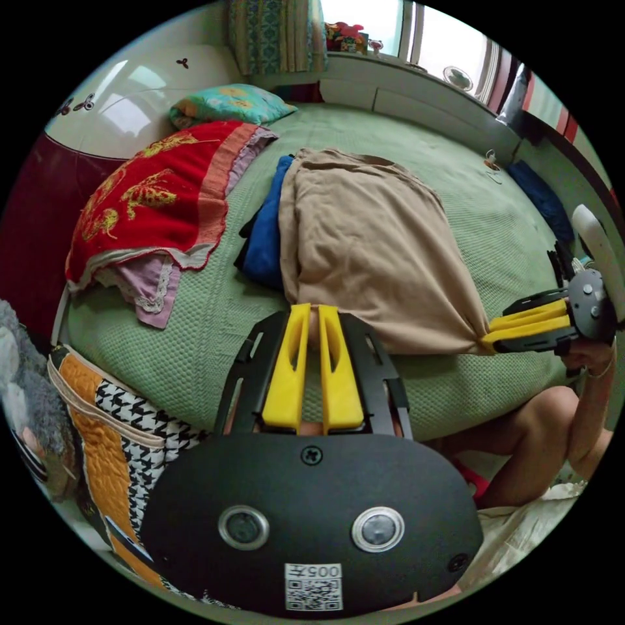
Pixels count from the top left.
### Let me know the depth of the spot at pixel (x=461, y=248).
33.2 cm

### What is the depth value of the spot at pixel (x=275, y=218)?
27.4 cm

### Looking at this photo, what's the depth of the spot at pixel (x=297, y=183)?
29.1 cm

### What's the camera-distance offset of the spot at pixel (x=314, y=163) beyond the spot at pixel (x=224, y=361)?
7.2 cm

### Now find how far the spot at pixel (x=402, y=444) is from the spot at pixel (x=275, y=218).
32.0 cm

